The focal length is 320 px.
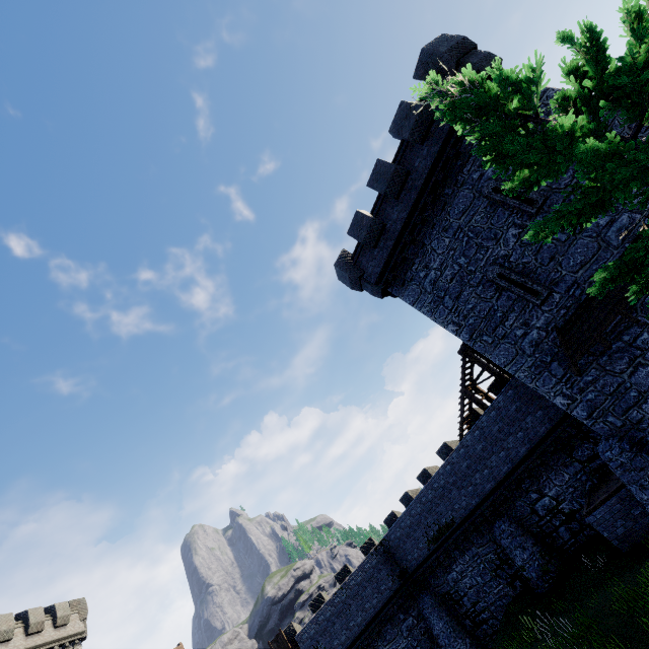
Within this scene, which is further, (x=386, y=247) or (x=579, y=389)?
(x=386, y=247)

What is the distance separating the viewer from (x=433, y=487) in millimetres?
19859

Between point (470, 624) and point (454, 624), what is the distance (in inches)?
35.3

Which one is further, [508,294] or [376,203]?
[376,203]

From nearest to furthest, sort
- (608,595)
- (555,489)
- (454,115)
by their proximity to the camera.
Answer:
(454,115) → (608,595) → (555,489)

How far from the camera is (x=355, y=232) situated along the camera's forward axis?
1708 centimetres

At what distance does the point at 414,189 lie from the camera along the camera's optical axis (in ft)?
49.9

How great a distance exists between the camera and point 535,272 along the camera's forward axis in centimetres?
1262

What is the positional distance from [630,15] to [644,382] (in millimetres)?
11326

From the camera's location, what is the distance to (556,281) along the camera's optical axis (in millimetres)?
12219

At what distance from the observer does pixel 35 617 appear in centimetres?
2755

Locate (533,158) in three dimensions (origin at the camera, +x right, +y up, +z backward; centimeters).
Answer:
(326, 258, -505)

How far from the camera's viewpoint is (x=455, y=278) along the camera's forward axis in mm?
14742

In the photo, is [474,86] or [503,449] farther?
[503,449]

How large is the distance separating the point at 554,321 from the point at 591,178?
8.62 metres

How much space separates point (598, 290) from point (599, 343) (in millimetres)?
7090

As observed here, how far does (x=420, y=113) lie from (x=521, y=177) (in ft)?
34.9

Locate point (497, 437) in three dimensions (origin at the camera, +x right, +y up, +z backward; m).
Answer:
(9.10, -5.95, -17.08)

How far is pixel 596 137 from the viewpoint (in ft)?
16.3

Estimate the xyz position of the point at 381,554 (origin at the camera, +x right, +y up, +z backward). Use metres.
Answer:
(4.02, -16.11, -22.77)

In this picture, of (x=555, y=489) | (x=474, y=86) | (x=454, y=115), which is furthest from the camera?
(x=555, y=489)

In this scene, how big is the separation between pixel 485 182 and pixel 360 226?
5918mm

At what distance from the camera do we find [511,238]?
515 inches
